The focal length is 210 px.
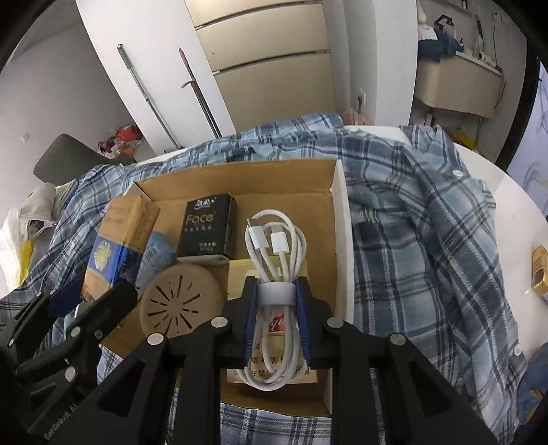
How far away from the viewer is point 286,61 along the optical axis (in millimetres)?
676

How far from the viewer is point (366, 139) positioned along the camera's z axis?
0.629 feet

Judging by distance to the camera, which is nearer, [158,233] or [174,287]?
[174,287]

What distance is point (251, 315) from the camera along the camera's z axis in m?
0.09

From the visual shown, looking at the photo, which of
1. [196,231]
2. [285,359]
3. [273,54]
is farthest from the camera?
[273,54]

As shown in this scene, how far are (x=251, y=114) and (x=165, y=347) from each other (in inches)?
41.22

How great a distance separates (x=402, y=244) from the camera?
0.15 meters

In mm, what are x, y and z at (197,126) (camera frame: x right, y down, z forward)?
(-596, -804, 1450)

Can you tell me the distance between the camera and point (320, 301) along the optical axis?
0.10 m

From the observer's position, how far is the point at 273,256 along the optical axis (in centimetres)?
12.8

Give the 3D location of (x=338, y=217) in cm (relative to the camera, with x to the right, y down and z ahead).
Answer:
(5.0, -0.8, 15.6)

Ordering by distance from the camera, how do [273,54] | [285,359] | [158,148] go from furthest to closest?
[158,148], [273,54], [285,359]

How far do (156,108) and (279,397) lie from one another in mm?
1794

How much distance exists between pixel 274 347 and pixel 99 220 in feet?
0.98

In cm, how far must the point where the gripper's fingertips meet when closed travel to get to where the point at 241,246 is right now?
6.4

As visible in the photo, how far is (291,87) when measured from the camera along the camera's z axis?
30.98 inches

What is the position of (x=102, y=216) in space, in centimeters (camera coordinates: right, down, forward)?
(-25.6, -1.8, 23.8)

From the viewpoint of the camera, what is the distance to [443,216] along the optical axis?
0.12 metres

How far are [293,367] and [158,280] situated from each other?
0.13 m

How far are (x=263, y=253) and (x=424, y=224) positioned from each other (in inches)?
5.02

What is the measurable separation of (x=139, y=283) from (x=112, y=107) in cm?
342.2

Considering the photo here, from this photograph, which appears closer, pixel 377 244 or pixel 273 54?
pixel 377 244

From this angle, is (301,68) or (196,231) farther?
(301,68)

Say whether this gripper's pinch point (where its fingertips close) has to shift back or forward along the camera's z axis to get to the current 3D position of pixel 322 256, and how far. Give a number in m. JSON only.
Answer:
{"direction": "forward", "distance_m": 0.034}

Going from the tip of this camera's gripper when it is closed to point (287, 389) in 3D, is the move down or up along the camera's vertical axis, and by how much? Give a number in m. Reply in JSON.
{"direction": "down", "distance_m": 0.072}

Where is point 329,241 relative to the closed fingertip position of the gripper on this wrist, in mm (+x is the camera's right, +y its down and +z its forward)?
(45, -26, 39)

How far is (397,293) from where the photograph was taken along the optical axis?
0.435 ft
